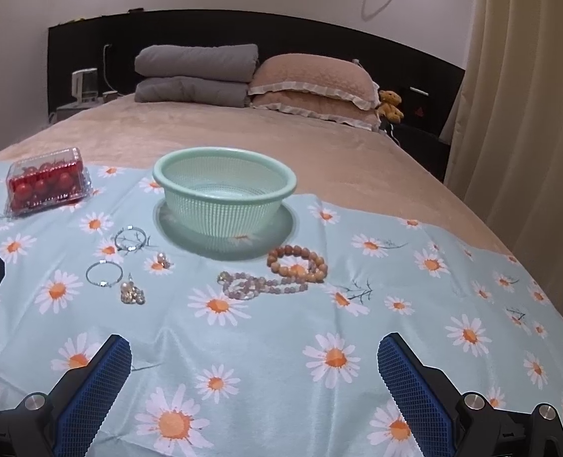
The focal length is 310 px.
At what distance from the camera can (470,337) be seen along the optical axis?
0.30m

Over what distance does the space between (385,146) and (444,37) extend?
125.8 cm

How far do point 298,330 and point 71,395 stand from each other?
10.10 inches

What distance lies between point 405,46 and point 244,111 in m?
1.21

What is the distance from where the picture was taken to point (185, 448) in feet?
0.60

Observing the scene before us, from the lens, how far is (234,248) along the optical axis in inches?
15.97

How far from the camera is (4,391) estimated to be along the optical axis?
166 mm

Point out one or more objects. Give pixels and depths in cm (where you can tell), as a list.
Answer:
- wooden bead bracelet (296,264)
- mint green basket (224,182): 53.4 cm
- pale bead bracelet (257,286)

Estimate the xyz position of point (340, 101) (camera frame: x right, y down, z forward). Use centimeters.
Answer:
(31.2, -65.0, 146.2)

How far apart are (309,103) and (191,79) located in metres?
0.61

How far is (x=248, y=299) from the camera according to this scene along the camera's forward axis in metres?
0.33

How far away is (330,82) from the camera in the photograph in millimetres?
1418

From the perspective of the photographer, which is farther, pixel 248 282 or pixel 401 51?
pixel 401 51

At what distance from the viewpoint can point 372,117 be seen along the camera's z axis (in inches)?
57.46

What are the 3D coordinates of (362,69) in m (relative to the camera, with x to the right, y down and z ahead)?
(0.465, -0.887, 1.512)

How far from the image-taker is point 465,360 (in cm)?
27.4

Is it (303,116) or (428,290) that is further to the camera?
(303,116)

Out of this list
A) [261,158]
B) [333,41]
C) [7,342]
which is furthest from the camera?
[333,41]
